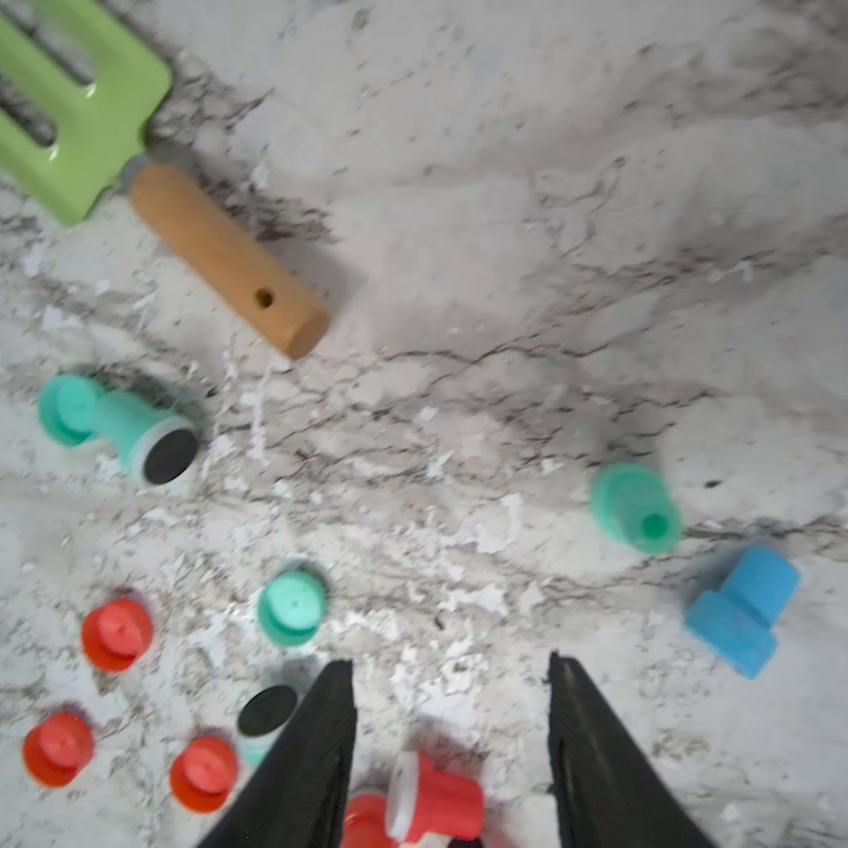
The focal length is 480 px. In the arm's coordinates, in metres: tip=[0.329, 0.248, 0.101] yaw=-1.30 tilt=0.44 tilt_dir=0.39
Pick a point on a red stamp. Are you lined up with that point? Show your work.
Red stamp: pixel (436, 796)
Going straight down, the gripper lands at: (454, 553)
Gap right in the image: about -0.005 m
Gap up in the image: about -0.078 m
Image right, in the arm's axes = (cos(yaw), sin(yaw)) = (cos(-1.30), sin(-1.30)) = (0.267, -0.964)
Image up, in the arm's axes = (-sin(yaw), cos(yaw)) = (0.964, 0.267)
Move = gap right * image right + gap up * image up = -0.005 * (0.267, -0.964) + (-0.078) * (0.964, 0.267) = (-0.077, -0.016) m
New position = tip + move = (0.329, 0.248) + (-0.077, -0.016) = (0.252, 0.232) m
Distance to move = sqrt((-0.077)^2 + (-0.016)^2) = 0.079 m
Lined up (within 0.02 m)? 0.079 >= 0.02, so no
